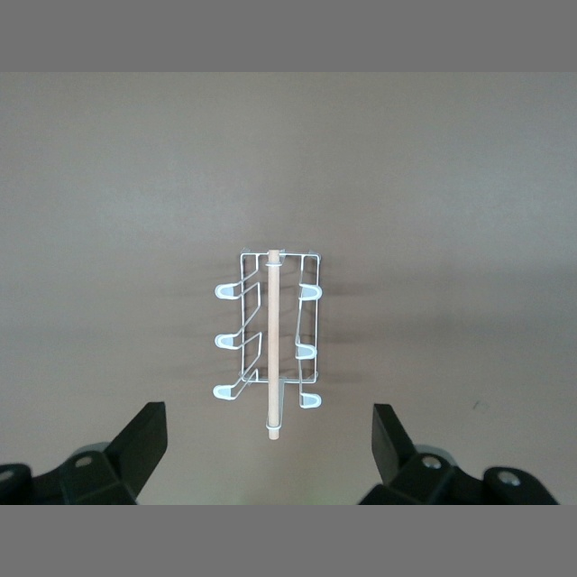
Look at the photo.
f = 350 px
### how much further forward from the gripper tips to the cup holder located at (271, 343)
about 0.27 m

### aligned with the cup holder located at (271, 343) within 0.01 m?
no

